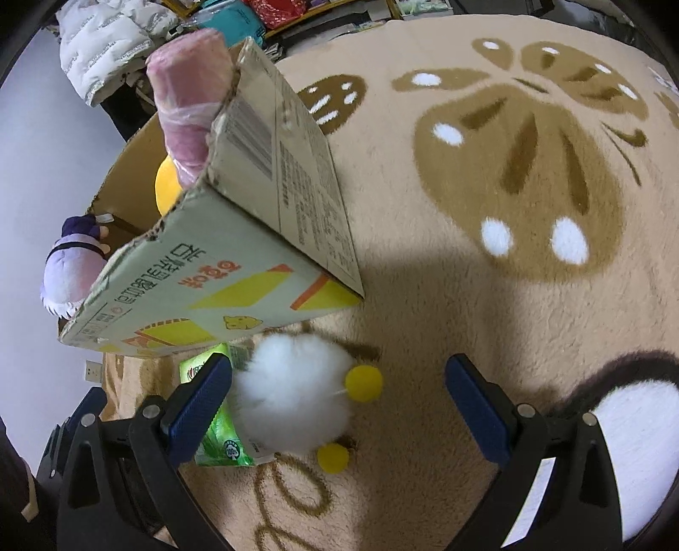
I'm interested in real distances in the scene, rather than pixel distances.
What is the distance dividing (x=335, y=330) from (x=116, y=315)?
116 millimetres

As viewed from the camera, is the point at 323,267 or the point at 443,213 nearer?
the point at 323,267

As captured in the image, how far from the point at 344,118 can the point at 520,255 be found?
0.174 m

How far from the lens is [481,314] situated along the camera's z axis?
112 mm

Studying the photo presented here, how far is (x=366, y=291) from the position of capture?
0.463ft

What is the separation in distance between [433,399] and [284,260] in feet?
0.300

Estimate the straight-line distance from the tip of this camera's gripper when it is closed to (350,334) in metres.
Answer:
0.013

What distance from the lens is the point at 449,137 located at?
146 mm

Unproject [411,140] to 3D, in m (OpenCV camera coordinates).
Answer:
(0.050, -0.097, 0.157)

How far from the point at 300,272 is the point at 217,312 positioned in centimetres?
5.1

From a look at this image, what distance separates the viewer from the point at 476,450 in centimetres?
9.1

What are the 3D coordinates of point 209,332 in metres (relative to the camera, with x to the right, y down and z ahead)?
(-0.077, 0.030, 0.140)

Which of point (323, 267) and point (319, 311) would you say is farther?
point (319, 311)

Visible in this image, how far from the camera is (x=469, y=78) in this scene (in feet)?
0.504

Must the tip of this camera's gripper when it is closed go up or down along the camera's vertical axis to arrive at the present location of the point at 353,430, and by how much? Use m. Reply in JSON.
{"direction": "down", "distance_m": 0.039}

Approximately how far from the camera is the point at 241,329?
14.6 centimetres

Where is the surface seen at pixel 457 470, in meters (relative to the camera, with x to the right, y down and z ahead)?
(0.056, 0.089, 0.091)

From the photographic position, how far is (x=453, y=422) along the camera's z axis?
0.330 feet

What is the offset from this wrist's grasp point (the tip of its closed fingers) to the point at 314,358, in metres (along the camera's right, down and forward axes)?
(-0.012, -0.004, -0.021)

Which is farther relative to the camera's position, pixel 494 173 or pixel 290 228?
pixel 494 173

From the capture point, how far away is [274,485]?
4.86 inches

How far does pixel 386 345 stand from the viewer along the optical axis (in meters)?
0.127

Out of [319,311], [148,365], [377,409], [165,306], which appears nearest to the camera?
[165,306]

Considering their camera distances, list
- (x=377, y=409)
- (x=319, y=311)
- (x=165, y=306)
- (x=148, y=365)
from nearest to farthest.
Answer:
1. (x=165, y=306)
2. (x=377, y=409)
3. (x=319, y=311)
4. (x=148, y=365)

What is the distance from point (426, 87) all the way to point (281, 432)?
261 mm

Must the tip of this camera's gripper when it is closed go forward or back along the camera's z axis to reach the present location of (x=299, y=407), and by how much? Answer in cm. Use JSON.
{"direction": "back", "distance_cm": 2.9}
